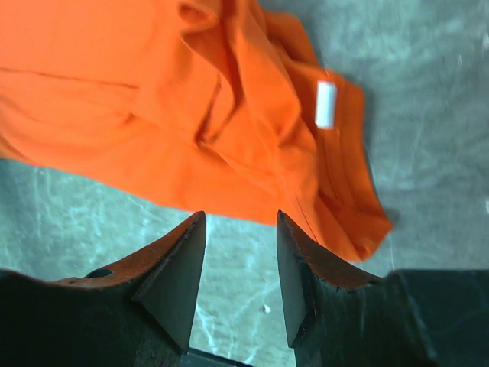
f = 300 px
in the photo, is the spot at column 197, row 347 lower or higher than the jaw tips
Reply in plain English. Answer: In the photo, the spot at column 197, row 347 appears lower than the jaw tips.
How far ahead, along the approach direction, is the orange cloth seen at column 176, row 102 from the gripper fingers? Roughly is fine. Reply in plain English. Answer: The along-axis distance from the fingertips to the orange cloth works out to 12 cm.
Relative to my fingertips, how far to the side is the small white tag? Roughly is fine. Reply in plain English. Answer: The arm's lateral step to align the jaws with the small white tag is 5 cm right.
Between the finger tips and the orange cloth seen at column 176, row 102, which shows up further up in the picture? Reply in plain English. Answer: The orange cloth seen at column 176, row 102 is further up in the picture.
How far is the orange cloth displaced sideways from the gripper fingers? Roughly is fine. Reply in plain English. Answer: The left/right displacement of the orange cloth relative to the tool tip is 5 cm left.
